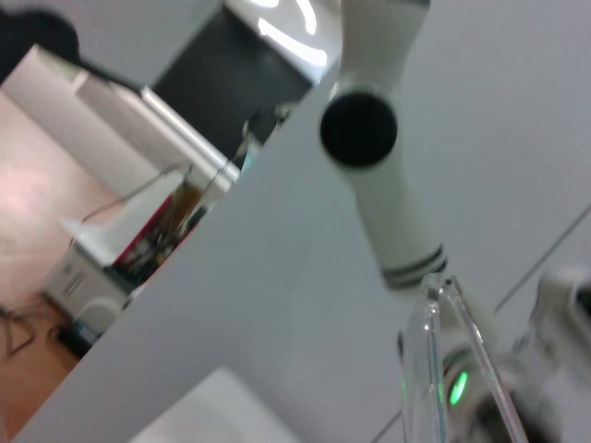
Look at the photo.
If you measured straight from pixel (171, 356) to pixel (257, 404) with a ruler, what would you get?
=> 15.1 centimeters
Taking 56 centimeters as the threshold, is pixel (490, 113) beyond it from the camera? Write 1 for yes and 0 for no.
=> 1
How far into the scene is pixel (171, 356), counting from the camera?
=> 78.0 centimeters
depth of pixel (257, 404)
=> 70.8 centimeters
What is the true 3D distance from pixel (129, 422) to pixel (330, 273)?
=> 34.5 centimeters
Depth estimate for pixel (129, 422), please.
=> 77.8 centimeters
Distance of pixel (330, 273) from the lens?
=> 75.5 centimeters
